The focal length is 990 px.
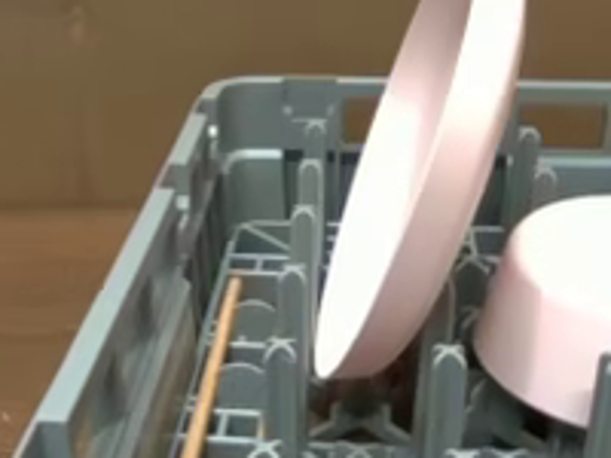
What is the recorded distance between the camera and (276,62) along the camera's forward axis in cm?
59.6

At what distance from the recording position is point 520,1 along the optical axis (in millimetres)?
314

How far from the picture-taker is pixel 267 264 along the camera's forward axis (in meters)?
0.525

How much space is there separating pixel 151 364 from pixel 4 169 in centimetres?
32.3

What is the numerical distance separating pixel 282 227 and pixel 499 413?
7.74 inches

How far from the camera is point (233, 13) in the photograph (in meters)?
0.584

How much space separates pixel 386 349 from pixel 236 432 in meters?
0.098

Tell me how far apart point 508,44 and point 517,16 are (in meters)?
0.012

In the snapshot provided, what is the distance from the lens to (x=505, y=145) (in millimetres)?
537

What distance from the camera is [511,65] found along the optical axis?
302mm

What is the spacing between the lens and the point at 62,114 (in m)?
0.616

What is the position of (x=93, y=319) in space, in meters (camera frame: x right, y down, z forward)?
(-0.066, 0.028, 0.307)

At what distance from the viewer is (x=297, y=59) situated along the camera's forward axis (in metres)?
0.594

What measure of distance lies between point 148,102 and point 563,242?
12.50 inches

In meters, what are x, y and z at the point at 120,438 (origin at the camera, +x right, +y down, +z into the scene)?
(-0.059, 0.066, 0.313)

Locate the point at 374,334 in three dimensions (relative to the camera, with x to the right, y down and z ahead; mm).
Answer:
(22, 35, 325)

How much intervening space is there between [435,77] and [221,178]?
14.9 centimetres

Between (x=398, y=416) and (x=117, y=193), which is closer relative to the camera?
(x=398, y=416)

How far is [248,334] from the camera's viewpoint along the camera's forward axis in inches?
17.98
